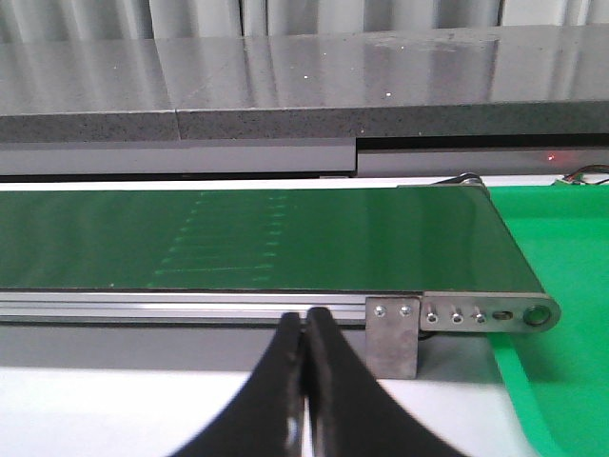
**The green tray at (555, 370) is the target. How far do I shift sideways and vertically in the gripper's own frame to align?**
Right: 165mm, down: 136mm

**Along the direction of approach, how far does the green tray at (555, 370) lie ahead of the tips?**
163mm

